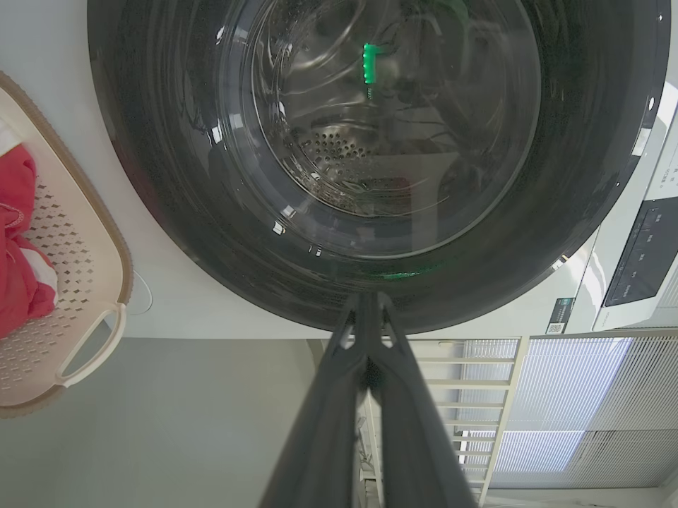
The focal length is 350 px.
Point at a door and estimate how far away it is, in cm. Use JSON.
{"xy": [147, 176], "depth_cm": 33.3}
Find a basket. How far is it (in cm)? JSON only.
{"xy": [92, 233], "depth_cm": 40.4}
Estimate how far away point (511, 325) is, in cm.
45.6
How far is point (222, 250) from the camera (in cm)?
37.5
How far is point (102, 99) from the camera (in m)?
0.304
